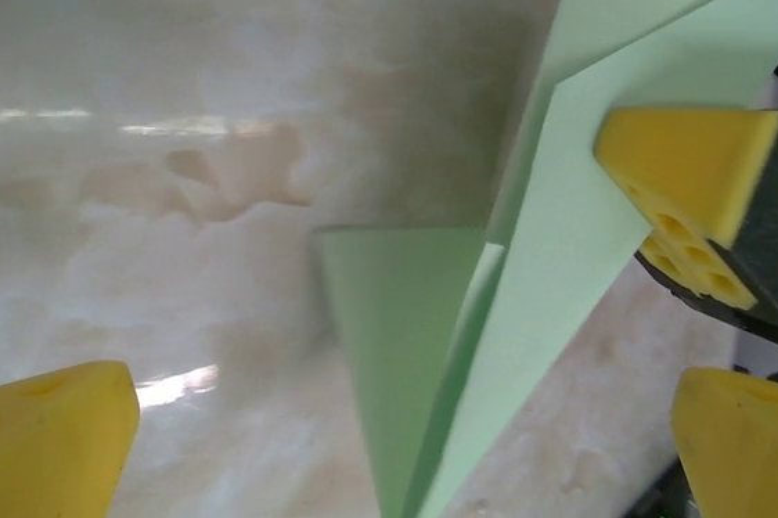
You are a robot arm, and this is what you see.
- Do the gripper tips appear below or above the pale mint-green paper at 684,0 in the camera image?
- below
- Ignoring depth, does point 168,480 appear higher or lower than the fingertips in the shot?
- lower
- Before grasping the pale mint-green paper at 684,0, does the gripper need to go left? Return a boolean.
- false
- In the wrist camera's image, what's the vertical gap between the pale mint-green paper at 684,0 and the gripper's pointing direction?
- up 5.5 cm
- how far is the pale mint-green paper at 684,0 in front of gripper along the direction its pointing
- about 8.1 cm
